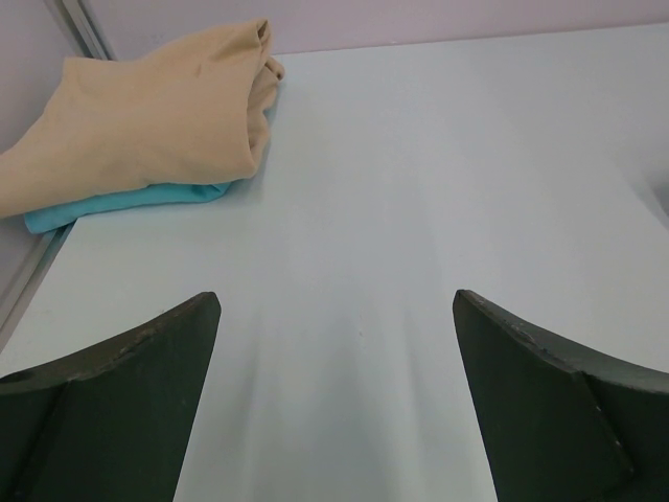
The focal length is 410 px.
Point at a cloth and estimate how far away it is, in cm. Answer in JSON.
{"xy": [172, 115], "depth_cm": 29.0}
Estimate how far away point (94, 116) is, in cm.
33.2
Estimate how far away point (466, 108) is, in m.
0.394
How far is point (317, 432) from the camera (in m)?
0.220
